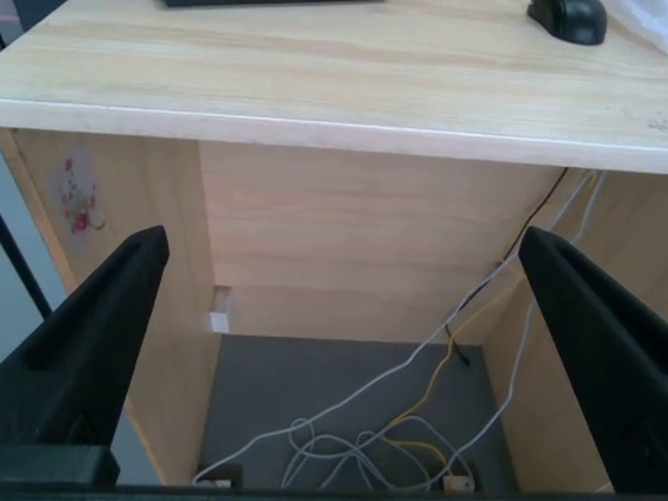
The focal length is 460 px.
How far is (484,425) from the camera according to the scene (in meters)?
1.163

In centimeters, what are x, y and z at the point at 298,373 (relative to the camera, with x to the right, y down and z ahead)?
(-9.6, 32.5, 118.8)

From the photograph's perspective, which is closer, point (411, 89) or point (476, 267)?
point (411, 89)

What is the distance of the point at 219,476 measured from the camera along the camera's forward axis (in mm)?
1017

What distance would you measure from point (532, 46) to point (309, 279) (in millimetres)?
770

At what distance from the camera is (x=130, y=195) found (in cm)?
52.4

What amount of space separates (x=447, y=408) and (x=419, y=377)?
10.1 centimetres

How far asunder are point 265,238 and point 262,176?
0.552 feet

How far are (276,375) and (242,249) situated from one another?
36.0 cm

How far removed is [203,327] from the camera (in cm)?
98.4

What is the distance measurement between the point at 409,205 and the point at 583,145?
25.30 inches

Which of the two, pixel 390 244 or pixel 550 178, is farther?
pixel 390 244

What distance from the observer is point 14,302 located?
4.163 ft

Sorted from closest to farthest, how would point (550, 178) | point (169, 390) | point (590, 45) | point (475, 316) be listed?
point (590, 45) → point (169, 390) → point (550, 178) → point (475, 316)

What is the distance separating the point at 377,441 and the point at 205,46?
39.22 inches

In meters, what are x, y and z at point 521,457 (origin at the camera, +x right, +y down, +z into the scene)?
(0.439, 0.489, 1.089)

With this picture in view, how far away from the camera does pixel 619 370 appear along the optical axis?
0.095 meters

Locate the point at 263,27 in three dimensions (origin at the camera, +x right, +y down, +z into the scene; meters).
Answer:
(-0.062, -0.194, 0.399)

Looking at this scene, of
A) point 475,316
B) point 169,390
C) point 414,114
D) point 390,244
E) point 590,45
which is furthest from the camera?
point 475,316

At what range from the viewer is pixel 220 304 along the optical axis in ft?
3.578

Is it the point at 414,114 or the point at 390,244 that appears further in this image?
the point at 390,244

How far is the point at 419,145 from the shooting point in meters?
0.311

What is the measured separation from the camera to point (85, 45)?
1.135 feet
